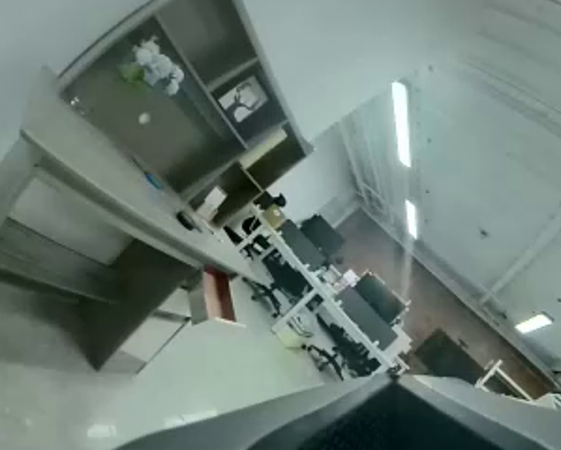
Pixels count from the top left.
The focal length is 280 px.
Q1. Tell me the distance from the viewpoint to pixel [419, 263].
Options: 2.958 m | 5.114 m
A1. 5.114 m

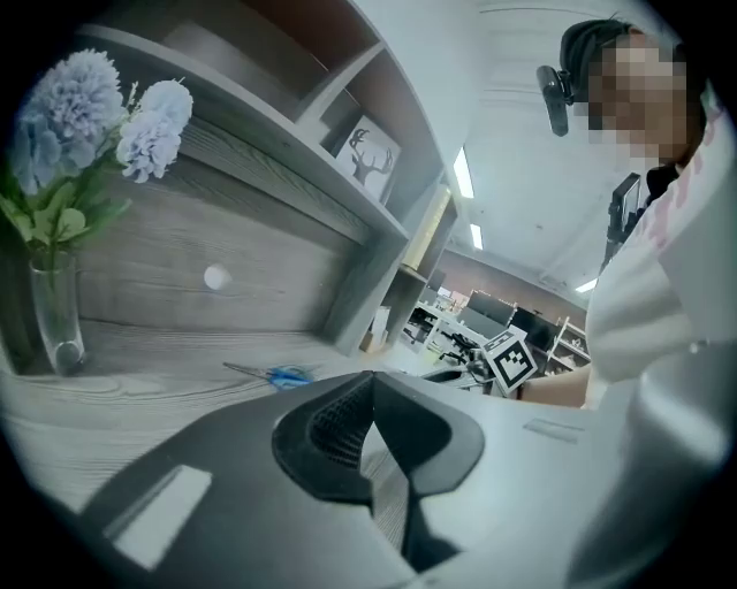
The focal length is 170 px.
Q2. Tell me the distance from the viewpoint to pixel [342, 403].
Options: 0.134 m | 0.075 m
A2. 0.075 m

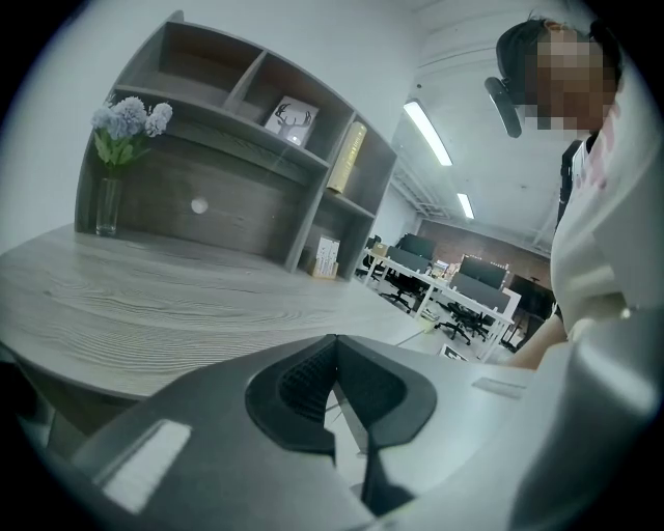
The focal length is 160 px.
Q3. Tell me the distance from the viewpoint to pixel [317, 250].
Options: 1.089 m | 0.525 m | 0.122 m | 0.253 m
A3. 0.525 m

